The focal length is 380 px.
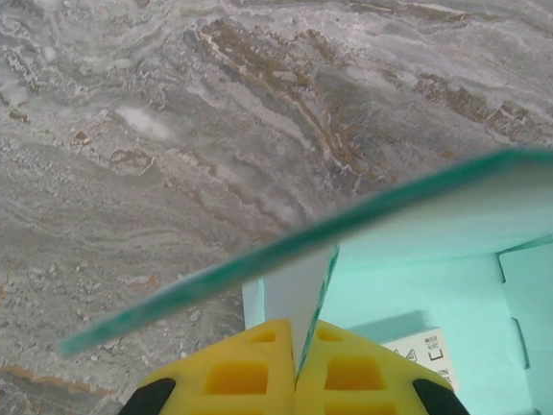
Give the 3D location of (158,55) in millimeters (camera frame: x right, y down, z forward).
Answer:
(-74, -96, 238)

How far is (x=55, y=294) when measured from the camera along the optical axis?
17.7 cm

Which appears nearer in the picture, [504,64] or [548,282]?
[548,282]

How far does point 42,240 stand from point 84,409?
0.080 meters

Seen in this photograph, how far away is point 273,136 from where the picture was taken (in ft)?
0.762

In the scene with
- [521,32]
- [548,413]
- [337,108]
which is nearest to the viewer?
[548,413]

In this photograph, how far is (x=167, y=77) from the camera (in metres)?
0.233

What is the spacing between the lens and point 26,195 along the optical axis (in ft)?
0.627

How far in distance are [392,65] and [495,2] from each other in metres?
0.153

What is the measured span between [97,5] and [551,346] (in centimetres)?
32.9

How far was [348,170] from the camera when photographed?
0.234 meters

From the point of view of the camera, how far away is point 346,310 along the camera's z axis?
0.628 ft

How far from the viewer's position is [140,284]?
18.6cm

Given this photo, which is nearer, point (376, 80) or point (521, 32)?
point (376, 80)

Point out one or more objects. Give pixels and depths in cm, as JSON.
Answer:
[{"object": "small white printed tag", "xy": [425, 350], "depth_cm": 18.2}, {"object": "paper box", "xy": [426, 295], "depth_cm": 20.1}]

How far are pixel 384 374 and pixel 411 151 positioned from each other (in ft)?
0.687

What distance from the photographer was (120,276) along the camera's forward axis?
0.610 feet

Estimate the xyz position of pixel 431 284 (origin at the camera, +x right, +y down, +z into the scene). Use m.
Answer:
(0.084, 0.042, 0.203)
